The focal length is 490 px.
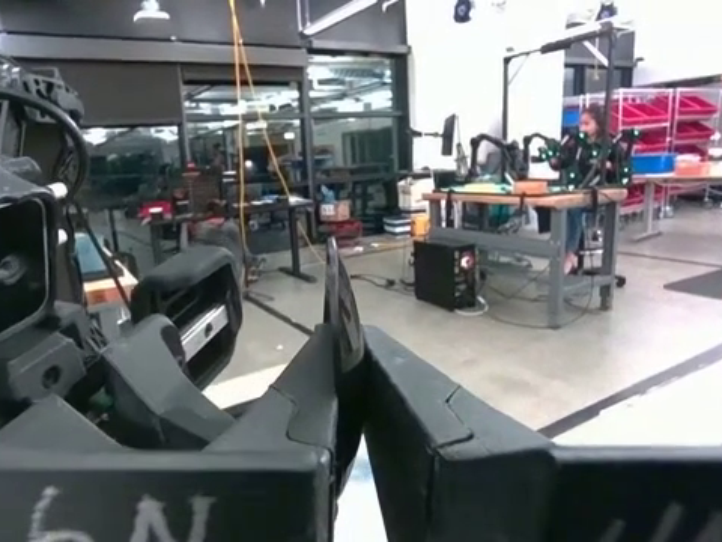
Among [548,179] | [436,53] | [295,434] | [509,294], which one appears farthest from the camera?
[436,53]

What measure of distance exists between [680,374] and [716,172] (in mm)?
3200

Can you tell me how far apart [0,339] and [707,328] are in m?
3.71

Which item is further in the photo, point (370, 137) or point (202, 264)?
point (370, 137)

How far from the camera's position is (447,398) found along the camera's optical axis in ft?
0.25

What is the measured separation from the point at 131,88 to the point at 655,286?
4.59 meters

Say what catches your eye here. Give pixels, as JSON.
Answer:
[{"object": "spoon", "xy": [339, 307]}]

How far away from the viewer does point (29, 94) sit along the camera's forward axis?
0.31m

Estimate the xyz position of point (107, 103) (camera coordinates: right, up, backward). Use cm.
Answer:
(-219.4, 145.4, -400.7)

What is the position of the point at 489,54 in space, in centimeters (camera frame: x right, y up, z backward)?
(125.0, 212.1, -491.2)

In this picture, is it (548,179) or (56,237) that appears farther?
(548,179)

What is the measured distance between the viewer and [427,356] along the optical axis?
292.6 centimetres

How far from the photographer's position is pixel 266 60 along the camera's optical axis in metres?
4.68

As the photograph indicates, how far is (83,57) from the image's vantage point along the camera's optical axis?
12.604 ft

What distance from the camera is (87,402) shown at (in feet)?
0.47

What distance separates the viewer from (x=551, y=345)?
300.2 cm

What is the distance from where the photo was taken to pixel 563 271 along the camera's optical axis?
3.32 metres

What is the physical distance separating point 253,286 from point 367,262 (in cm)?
122.5
